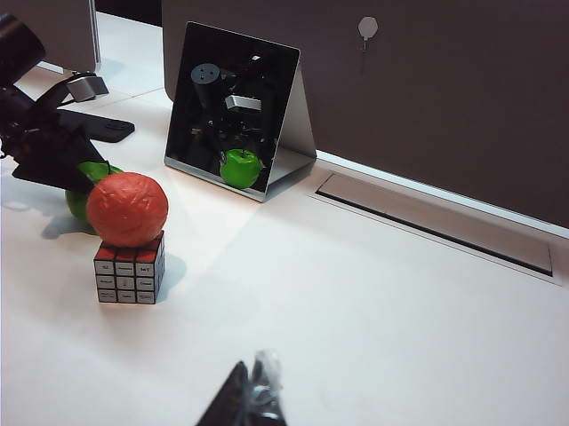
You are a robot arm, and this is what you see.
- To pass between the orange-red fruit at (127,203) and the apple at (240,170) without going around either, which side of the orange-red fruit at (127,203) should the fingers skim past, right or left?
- Right
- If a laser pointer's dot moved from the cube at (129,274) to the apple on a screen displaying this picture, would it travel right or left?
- Right
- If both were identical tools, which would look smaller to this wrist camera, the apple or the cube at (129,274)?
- The apple
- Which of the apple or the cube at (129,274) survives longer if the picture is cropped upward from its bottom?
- The apple
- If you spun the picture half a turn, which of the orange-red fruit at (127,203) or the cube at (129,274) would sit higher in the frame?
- The cube
